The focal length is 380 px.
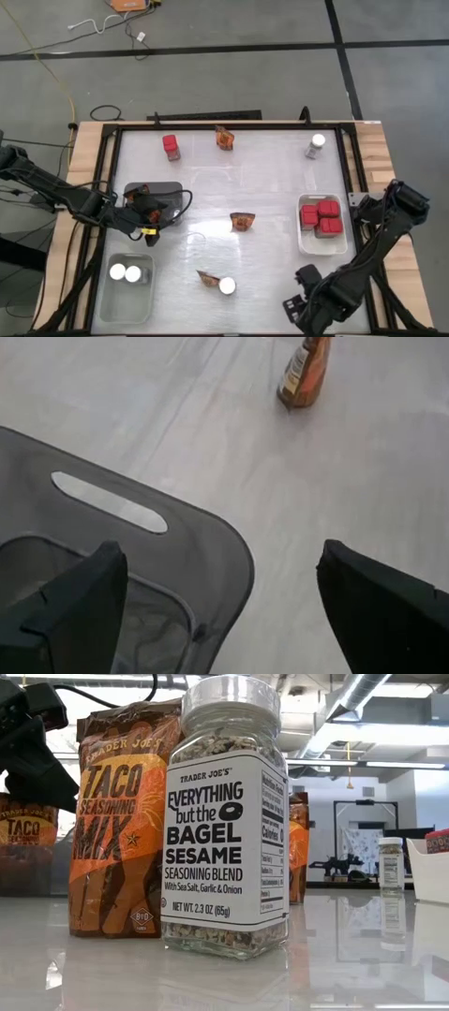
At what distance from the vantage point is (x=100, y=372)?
0.289 m

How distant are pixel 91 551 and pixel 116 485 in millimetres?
71

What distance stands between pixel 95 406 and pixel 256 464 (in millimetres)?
126

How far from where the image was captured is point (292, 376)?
0.940ft

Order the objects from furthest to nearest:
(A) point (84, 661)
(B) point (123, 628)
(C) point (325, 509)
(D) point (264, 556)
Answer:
1. (C) point (325, 509)
2. (D) point (264, 556)
3. (B) point (123, 628)
4. (A) point (84, 661)

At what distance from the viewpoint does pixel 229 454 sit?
273 mm

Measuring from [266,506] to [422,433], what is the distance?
6.55 inches

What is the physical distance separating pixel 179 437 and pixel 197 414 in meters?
0.029

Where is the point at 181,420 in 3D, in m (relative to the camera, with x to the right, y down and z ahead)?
(-0.033, -0.064, 0.281)

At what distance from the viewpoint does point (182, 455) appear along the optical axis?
26.4 centimetres

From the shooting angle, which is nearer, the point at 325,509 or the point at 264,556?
the point at 264,556

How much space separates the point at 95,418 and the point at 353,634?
232mm

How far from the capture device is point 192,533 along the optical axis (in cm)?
15.8

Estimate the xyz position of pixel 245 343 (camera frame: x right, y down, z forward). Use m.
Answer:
(0.018, -0.149, 0.345)

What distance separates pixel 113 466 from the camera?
247 mm

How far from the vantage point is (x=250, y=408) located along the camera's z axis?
0.302m

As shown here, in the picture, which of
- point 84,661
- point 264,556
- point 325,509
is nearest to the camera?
point 84,661

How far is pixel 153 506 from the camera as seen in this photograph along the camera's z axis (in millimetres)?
153

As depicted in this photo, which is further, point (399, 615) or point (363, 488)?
point (363, 488)

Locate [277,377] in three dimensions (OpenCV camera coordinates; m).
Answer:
(0.045, -0.111, 0.329)

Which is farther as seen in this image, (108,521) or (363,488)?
(363,488)

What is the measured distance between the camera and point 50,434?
0.249 m

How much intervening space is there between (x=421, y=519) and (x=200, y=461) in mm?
162
